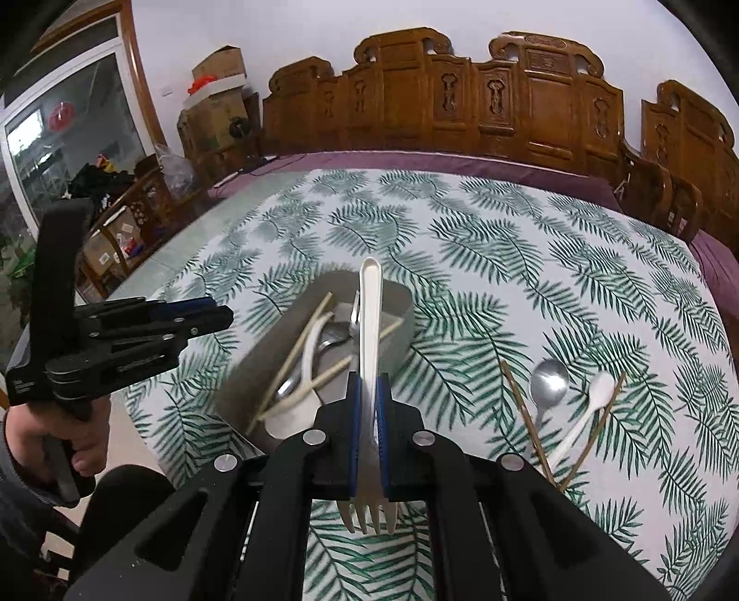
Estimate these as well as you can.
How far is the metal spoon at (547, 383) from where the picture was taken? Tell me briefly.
Estimated at 22.1 cm.
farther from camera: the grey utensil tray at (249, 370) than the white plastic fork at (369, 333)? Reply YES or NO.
YES.
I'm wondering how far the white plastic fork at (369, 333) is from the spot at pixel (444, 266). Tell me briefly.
Roughly 28.3 cm in a straight line.
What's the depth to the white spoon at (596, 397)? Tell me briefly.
About 20.0 cm from the camera.
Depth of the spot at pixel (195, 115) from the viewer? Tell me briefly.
Around 132.6 cm.
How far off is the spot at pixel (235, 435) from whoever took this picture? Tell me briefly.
That's 25.7 cm.
